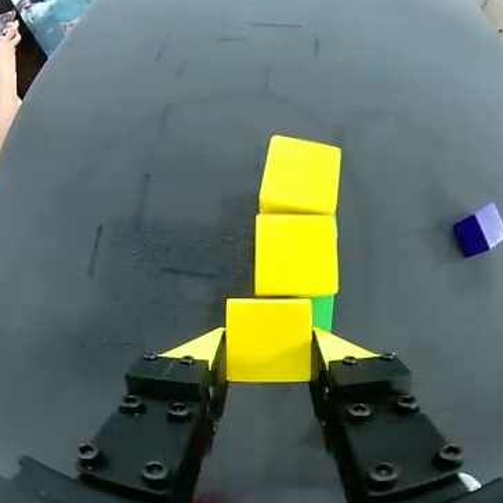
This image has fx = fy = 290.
Query: If air were blown at the purple cube at <480, 230> from the outside inward toward the photo's middle, which way would the purple cube at <480, 230> be pushed, left or right?
1. right 2. left
Result: 2. left
Query: Tapping the purple cube at <480, 230> on its left side as the camera sees it: will that move the purple cube at <480, 230> away from the green cube at <324, 304>?
1. yes 2. no
Result: 1. yes
Query: If you ran a tape measure from the lens to each object, which of the purple cube at <480, 230> or the green cube at <324, 304> would give the larger reading?
1. the green cube 2. the purple cube
Result: 2. the purple cube
Query: If you set aside whichever of the yellow cube at <301, 173> and the purple cube at <480, 230> is farther from the camera, is the purple cube at <480, 230> what remains?
1. yes 2. no
Result: 2. no
